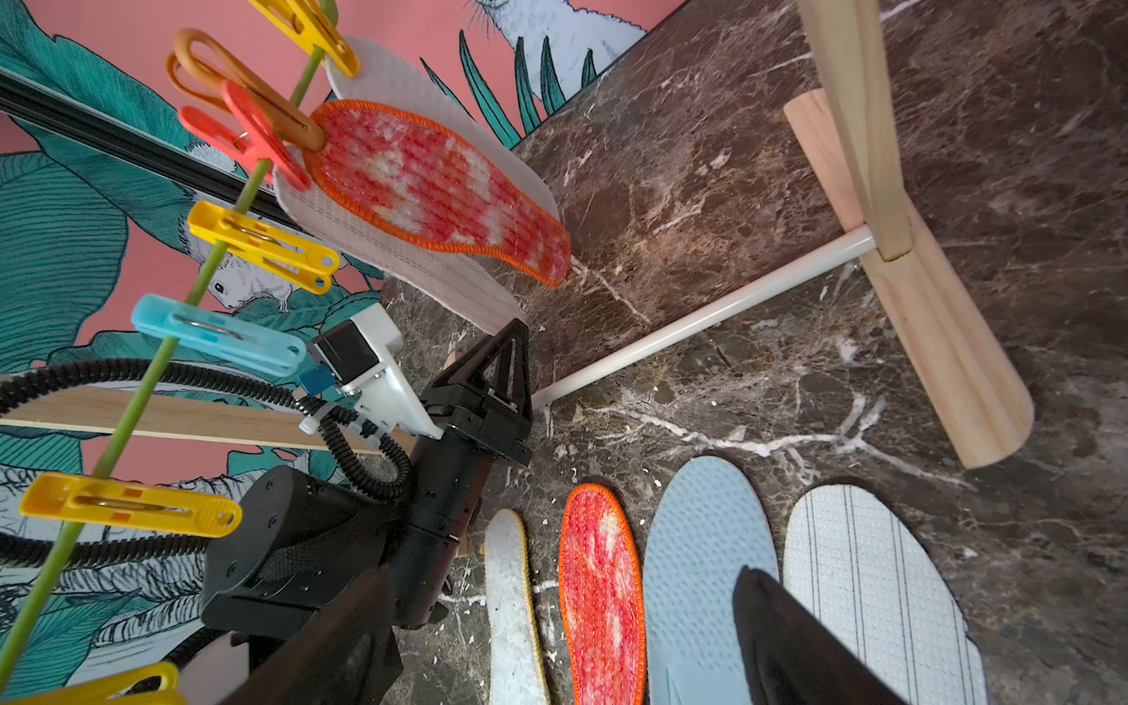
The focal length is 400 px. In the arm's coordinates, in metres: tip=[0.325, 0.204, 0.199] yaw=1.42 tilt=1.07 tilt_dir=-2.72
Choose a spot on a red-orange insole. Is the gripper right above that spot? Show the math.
Red-orange insole: at (427, 183)
Spot straight below the gripper: (793, 554)
Gap right in the image ≈ -0.121 m
Gap up in the image ≈ 0.200 m
Image right, in the arm's axes = (cos(yaw), sin(yaw)) = (cos(1.42), sin(1.42)) = (0.150, 0.989)
Image up, in the arm's axes = (-sin(yaw), cos(yaw)) = (-0.989, 0.150)
Move = gap right × image right + gap up × image up = -0.121 × (0.150, 0.989) + 0.200 × (-0.989, 0.150) = (-0.216, -0.090) m
Goal = tip + move = (0.325, 0.204) + (-0.216, -0.090) = (0.109, 0.114) m
Length of the move = √((-0.216)² + (-0.090)²) = 0.234 m
Lined up (within 0.02 m)? 0.234 ≥ 0.02, so no
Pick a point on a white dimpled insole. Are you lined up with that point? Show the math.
White dimpled insole: at (391, 79)
Spot straight below the gripper: (793, 554)
Gap right in the image ≈ -0.119 m
Gap up in the image ≈ 0.253 m
Image right, in the arm's axes = (cos(yaw), sin(yaw)) = (cos(1.42), sin(1.42)) = (0.150, 0.989)
Image up, in the arm's axes = (-sin(yaw), cos(yaw)) = (-0.989, 0.150)
Move = gap right × image right + gap up × image up = -0.119 × (0.150, 0.989) + 0.253 × (-0.989, 0.150) = (-0.268, -0.080) m
Goal = tip + move = (0.325, 0.204) + (-0.268, -0.080) = (0.057, 0.124) m
Length of the move = √((-0.268)² + (-0.080)²) = 0.280 m
Lined up (within 0.02 m)? 0.280 ≥ 0.02, so no
